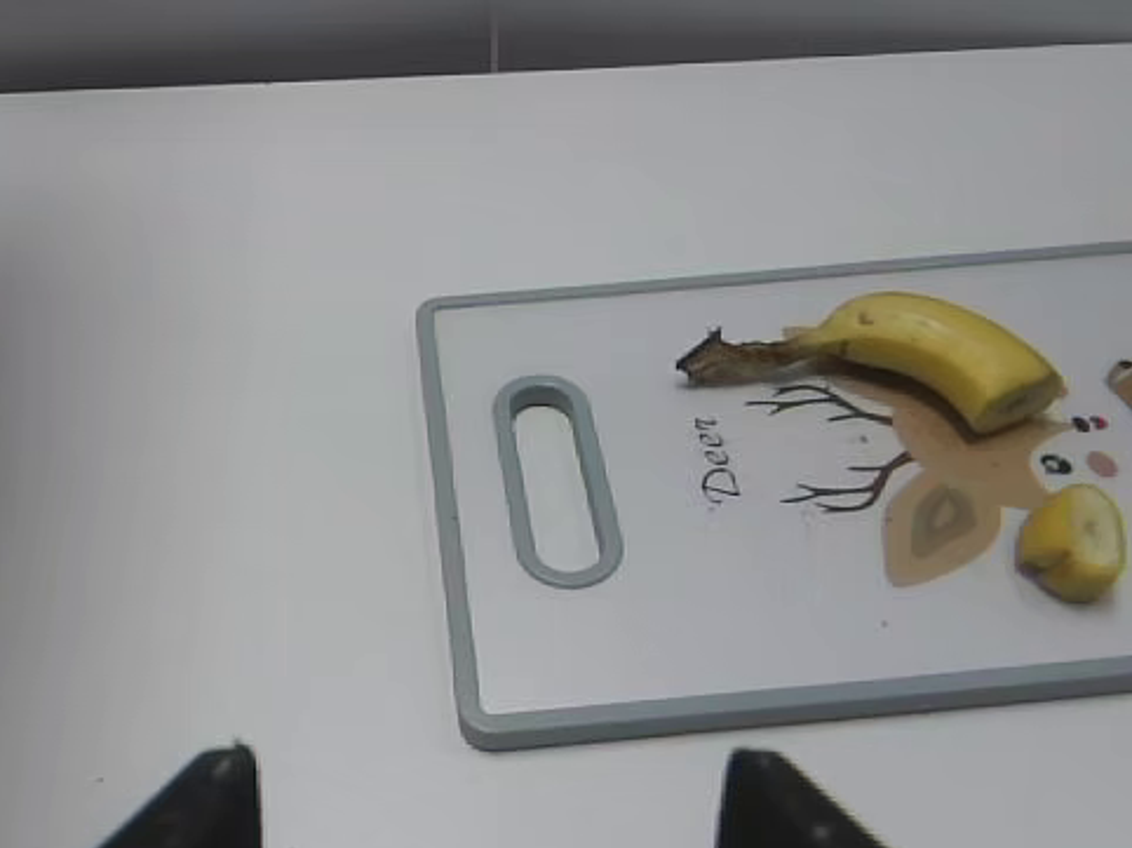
Query: Where, left or right, would the banana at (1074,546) be in a left-right mirrored copy of the picture?
Result: left
Query: Would the banana survive a crop that discards the left half of the image?
Result: yes
